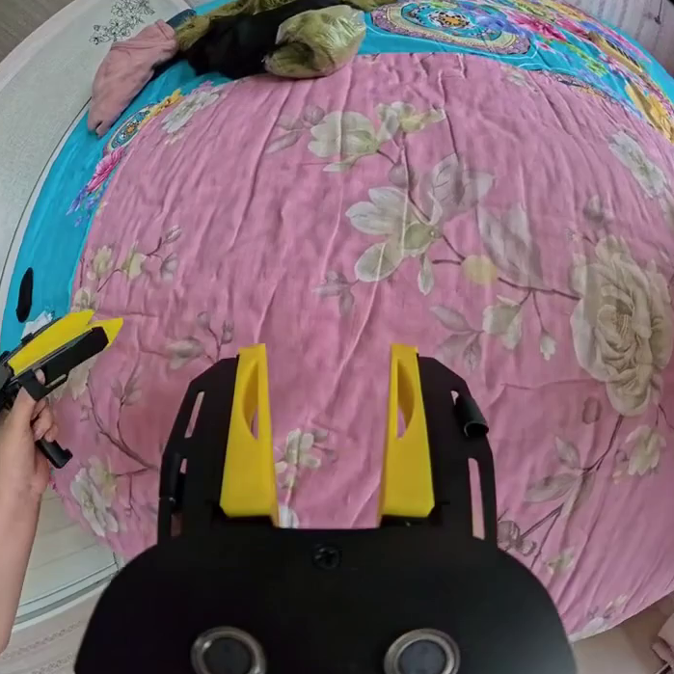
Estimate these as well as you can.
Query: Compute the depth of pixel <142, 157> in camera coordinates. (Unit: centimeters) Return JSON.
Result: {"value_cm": 35.0}
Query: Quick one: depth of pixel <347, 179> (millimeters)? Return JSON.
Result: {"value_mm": 258}
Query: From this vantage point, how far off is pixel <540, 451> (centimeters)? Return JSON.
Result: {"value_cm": 19.1}
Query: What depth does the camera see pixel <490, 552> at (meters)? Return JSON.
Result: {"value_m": 0.042}
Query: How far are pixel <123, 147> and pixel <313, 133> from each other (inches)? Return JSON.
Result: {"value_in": 19.0}
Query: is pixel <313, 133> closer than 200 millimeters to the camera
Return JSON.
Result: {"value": false}
